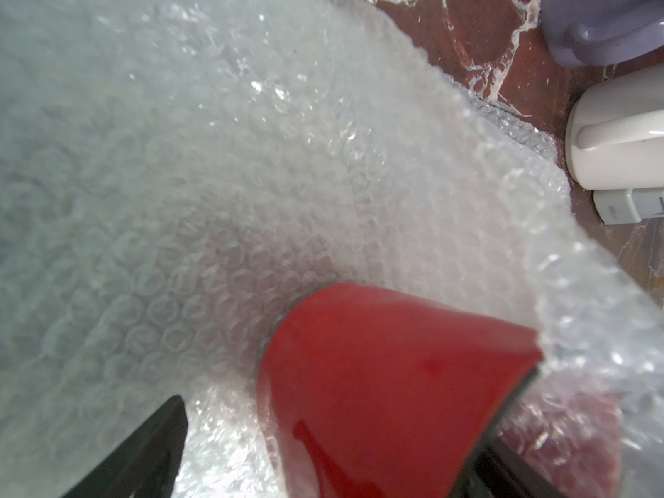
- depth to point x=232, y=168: 10 centimeters
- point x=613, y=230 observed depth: 33 centimeters
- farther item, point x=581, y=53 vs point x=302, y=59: point x=581, y=53
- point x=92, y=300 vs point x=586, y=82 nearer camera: point x=92, y=300
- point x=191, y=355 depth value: 10 centimeters
